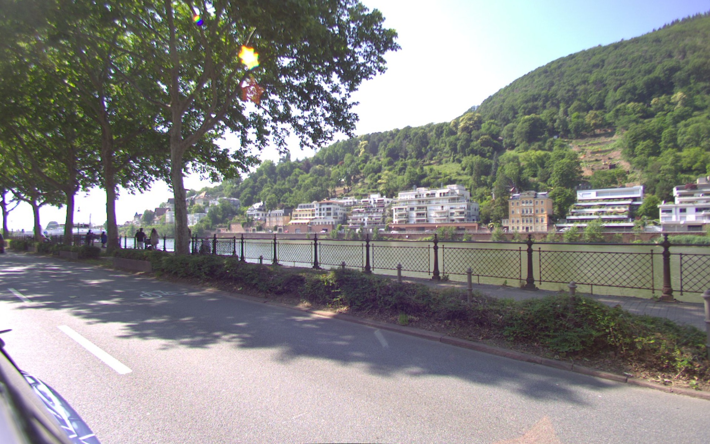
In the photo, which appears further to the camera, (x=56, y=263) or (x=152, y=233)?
(x=152, y=233)

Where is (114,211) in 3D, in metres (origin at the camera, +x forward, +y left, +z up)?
(23.61, 15.06, 0.55)

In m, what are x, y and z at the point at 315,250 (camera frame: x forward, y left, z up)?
(13.68, 1.24, -1.06)

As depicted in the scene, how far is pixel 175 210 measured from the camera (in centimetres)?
1666

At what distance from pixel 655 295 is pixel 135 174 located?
139ft

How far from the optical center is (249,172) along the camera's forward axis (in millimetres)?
26438

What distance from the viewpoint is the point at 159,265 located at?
13094mm

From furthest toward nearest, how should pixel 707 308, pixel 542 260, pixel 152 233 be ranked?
1. pixel 152 233
2. pixel 542 260
3. pixel 707 308

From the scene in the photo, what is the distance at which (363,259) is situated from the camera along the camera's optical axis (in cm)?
1218

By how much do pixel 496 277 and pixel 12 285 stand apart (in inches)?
524

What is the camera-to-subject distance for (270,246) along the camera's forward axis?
51.5 feet

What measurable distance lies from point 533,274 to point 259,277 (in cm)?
656

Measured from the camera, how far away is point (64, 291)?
31.7 ft

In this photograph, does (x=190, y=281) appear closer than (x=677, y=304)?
No

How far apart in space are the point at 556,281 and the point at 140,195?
3759 centimetres

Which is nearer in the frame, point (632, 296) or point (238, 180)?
point (632, 296)

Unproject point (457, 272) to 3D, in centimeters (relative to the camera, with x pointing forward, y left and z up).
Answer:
(997, -293, -134)

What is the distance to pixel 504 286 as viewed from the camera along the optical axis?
9155 millimetres

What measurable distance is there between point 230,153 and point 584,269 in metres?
23.3

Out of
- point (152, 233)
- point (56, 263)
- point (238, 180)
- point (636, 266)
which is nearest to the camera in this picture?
point (636, 266)

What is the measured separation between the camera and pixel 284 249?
583 inches

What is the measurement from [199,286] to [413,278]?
6.26 m

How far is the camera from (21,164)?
121 ft
